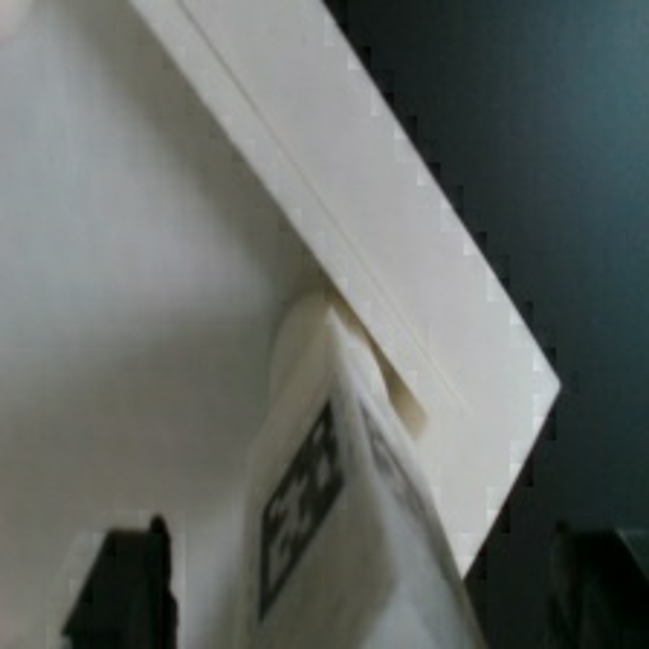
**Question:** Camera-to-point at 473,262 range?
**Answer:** 0.115 m

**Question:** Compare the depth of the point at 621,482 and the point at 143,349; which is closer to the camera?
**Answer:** the point at 143,349

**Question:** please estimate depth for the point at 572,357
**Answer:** 0.155 m

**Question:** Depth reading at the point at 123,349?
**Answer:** 0.134 m

